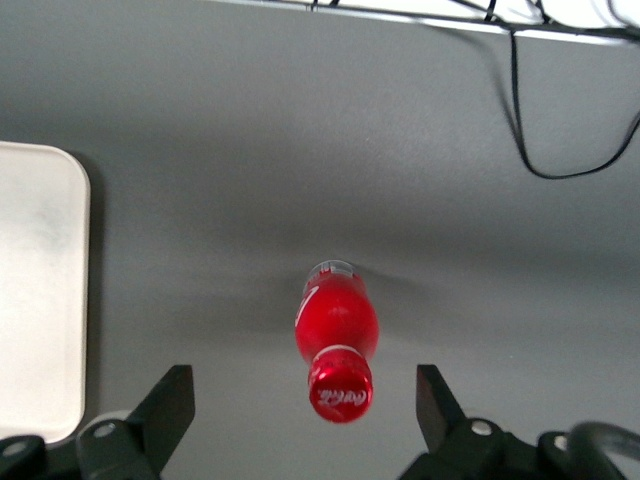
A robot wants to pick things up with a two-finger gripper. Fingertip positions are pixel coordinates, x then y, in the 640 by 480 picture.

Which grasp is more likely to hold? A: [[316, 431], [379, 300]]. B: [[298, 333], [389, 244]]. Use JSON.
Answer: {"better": "A", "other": "slips"}

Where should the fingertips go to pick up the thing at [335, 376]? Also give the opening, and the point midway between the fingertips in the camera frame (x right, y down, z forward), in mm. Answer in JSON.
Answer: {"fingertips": [[287, 368], [388, 359]], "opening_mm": 49, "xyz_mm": [7, 61, 189]}

